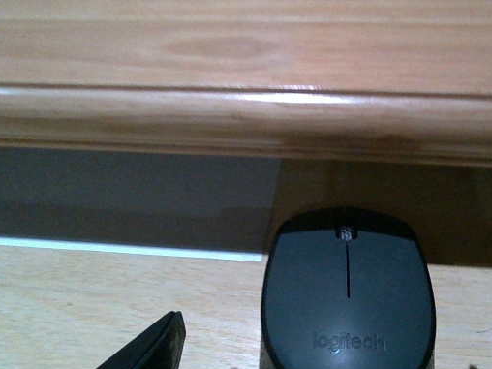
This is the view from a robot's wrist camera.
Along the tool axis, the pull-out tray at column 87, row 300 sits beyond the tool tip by 5.0 centimeters.
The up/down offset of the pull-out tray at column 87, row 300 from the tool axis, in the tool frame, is 3.4 centimeters down.
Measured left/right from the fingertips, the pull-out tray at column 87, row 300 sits 9.7 centimeters left.
